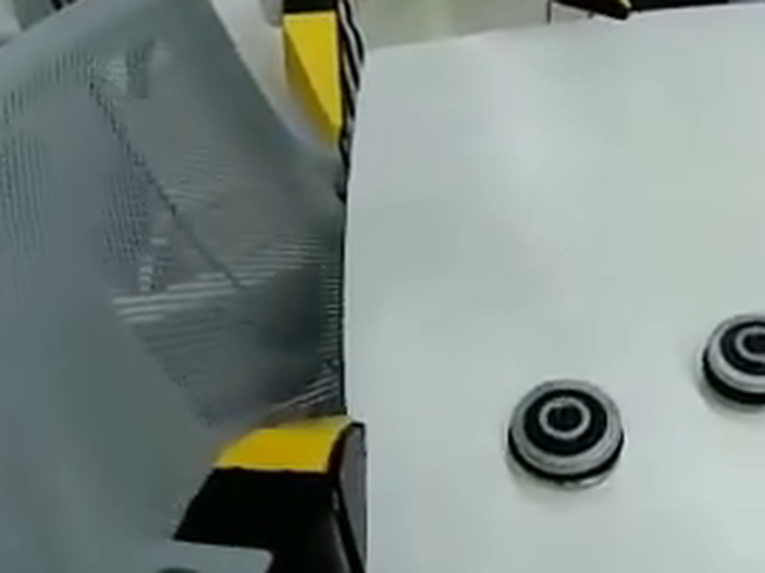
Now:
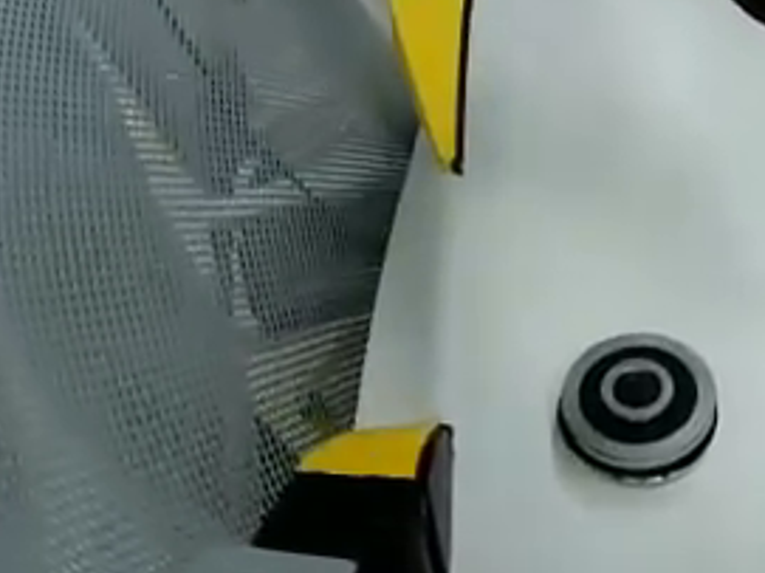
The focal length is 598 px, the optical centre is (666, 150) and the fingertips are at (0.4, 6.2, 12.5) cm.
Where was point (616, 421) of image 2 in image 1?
[552, 441]
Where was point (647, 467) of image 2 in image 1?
[578, 472]
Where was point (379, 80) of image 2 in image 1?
[302, 191]
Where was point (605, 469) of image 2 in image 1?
[547, 477]
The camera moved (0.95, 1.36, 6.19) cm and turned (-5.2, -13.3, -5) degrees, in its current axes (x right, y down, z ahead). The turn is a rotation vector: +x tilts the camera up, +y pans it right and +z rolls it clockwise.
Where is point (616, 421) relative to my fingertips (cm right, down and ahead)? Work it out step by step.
In image 1: (552, 441)
Lens distortion: too large to triangulate
Estimated depth ~ 14.2 cm
Right of the camera ~ -1.3 cm
Down from the camera ~ 7.0 cm
Offset = (right, down, depth) - fingertips = (-1.3, 7.0, 14.2) - (0.4, 6.2, 12.5) = (-1.7, 0.8, 1.7) cm
Between the fingers? no
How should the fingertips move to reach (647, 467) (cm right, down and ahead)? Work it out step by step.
In image 1: (578, 472)
Lens distortion: too large to triangulate
Estimated depth ~ 13.5 cm
Right of the camera ~ -0.5 cm
Down from the camera ~ 8.0 cm
Offset = (right, down, depth) - fingertips = (-0.5, 8.0, 13.5) - (0.4, 6.2, 12.5) = (-0.9, 1.8, 1.0) cm
Between the fingers? maybe
